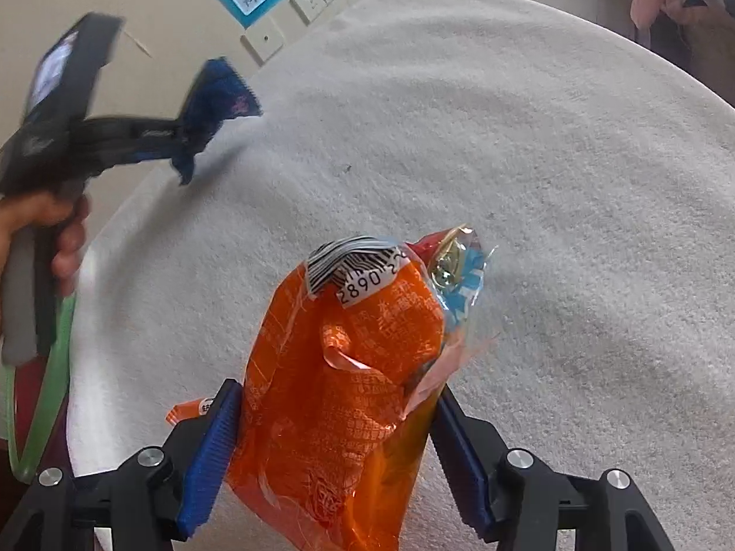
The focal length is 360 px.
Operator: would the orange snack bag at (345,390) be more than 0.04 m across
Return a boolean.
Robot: true
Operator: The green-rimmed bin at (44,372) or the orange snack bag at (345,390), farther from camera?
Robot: the green-rimmed bin
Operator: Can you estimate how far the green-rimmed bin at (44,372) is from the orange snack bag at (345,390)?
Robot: 32.3 cm
